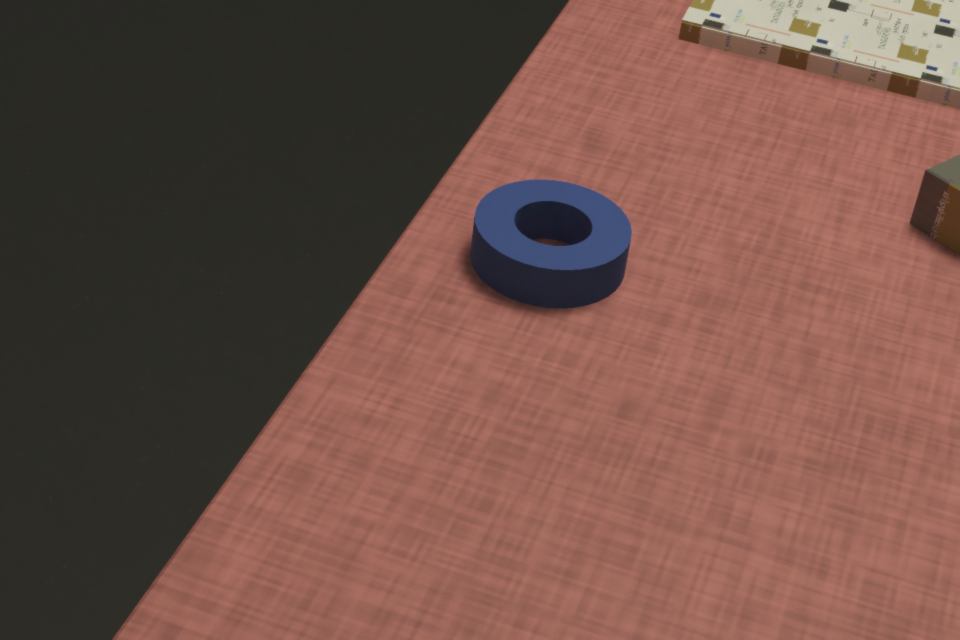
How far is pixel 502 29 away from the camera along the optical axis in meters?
2.37

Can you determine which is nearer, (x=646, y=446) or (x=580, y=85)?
(x=646, y=446)

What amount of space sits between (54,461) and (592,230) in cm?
102.4

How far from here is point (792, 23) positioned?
89.5cm

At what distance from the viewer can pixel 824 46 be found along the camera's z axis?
0.88 metres

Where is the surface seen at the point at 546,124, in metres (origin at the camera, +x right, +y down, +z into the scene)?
(0.031, -0.090, 0.814)

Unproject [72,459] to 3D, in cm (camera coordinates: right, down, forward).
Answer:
(-37.6, 12.9, 163.1)

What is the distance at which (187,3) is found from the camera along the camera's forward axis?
2.34 m

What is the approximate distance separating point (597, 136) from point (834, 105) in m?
0.13

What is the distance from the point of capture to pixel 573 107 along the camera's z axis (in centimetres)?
82.9

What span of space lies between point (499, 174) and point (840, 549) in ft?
0.81

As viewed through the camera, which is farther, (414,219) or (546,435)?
(414,219)

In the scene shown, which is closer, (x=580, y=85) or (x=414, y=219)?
(x=414, y=219)

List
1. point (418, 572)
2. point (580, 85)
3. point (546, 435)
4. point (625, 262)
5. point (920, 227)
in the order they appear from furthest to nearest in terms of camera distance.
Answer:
1. point (580, 85)
2. point (920, 227)
3. point (625, 262)
4. point (546, 435)
5. point (418, 572)

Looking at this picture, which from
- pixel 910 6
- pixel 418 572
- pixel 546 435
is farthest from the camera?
pixel 910 6

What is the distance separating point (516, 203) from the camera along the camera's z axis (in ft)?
2.38

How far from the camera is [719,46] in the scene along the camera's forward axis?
88.7 cm

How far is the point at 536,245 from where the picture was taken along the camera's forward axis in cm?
70.3

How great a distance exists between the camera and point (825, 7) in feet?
3.00

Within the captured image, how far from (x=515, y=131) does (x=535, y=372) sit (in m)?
0.17

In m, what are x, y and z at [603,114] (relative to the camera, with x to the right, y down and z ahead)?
(0.058, -0.096, 0.826)

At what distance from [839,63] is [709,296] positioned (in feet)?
0.68

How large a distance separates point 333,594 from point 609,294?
0.657ft
